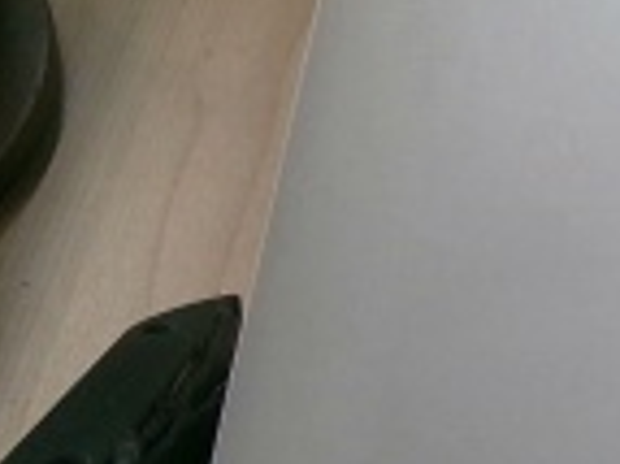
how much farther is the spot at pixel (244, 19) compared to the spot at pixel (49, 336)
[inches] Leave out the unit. 1.6
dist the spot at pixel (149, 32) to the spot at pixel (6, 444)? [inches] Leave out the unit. 3.9
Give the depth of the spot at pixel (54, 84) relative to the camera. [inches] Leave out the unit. 8.4
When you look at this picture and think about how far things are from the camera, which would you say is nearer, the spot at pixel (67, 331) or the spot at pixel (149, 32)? spot at pixel (67, 331)
